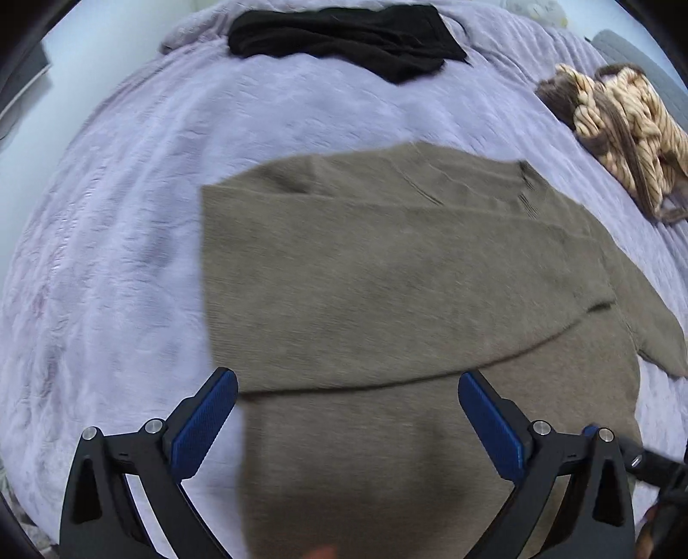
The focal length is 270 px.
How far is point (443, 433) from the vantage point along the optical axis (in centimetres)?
14.2

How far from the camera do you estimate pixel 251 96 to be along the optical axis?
25.6cm

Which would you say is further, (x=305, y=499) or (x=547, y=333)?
(x=547, y=333)

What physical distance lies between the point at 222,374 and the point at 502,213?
246mm

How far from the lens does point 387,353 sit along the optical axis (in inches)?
6.24

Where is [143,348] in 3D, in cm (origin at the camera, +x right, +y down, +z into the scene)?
(-14.8, 4.3, 15.0)

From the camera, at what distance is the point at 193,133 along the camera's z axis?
0.707 feet

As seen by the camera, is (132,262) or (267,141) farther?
(267,141)

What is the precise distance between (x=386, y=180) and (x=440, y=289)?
0.102 metres

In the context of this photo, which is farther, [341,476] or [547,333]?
[547,333]

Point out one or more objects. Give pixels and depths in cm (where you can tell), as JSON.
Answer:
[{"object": "black garment", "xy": [345, 38]}, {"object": "taupe knit sweater", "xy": [386, 293], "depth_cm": 17.3}, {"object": "lilac bedspread", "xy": [128, 215], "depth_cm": 18.1}]

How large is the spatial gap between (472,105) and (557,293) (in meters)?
0.286

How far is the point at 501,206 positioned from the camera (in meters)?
0.208

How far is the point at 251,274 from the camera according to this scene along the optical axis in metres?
0.169

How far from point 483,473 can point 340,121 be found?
336 mm

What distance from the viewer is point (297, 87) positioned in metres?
0.267

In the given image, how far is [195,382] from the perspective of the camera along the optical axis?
14.6cm

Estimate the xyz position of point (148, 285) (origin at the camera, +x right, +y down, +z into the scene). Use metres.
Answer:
(-0.155, -0.004, 0.165)
